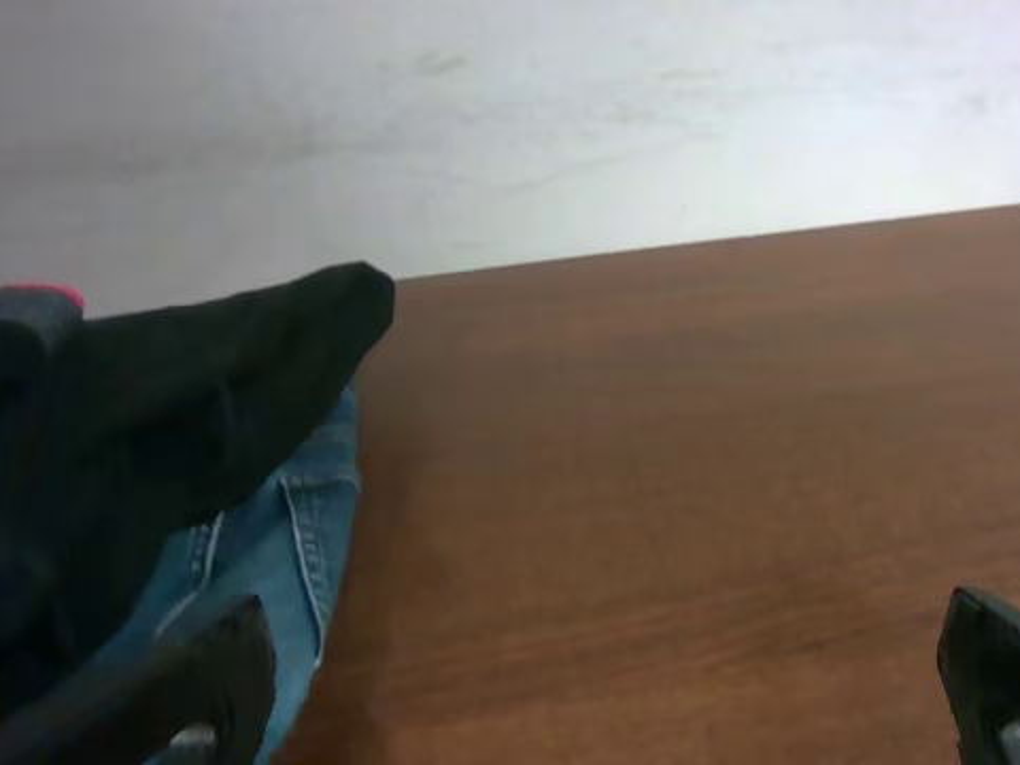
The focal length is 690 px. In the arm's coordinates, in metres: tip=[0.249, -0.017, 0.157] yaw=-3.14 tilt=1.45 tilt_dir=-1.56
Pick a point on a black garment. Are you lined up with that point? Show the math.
Black garment: at (139, 436)
Spot straight below the gripper: below the picture
Error right in the picture ~ -0.186 m
Error up in the picture ~ 0.145 m
Picture right, in the arm's axes = (cos(yaw), sin(yaw)) = (cos(-3.14), sin(-3.14)) = (-1.000, -0.002)
Picture up, in the arm's axes = (-sin(yaw), cos(yaw)) = (0.002, -1.000)
Move = error right * picture right + error up * picture up = -0.186 * (-1.000, -0.002) + 0.145 * (0.002, -1.000) = (0.186, -0.145) m
Goal = tip + move = (0.249, -0.017) + (0.186, -0.145) = (0.435, -0.162) m
Distance to move = sqrt(0.186**2 + (-0.145)**2) = 0.236 m
Lined up (within 0.02 m)? 0.236 >= 0.02, so no
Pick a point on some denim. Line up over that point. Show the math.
Denim: at (273, 545)
Spot straight below the gripper: below the picture
Error right in the picture ~ -0.159 m
Error up in the picture ~ 0.151 m
Picture right, in the arm's axes = (cos(yaw), sin(yaw)) = (cos(-3.14), sin(-3.14)) = (-1.000, -0.002)
Picture up, in the arm's axes = (-sin(yaw), cos(yaw)) = (0.002, -1.000)
Move = error right * picture right + error up * picture up = -0.159 * (-1.000, -0.002) + 0.151 * (0.002, -1.000) = (0.159, -0.151) m
Goal = tip + move = (0.249, -0.017) + (0.159, -0.151) = (0.408, -0.168) m
Distance to move = sqrt(0.159**2 + (-0.151)**2) = 0.219 m
Lined up before the move (within 0.02 m)? 0.219 >= 0.02, so no
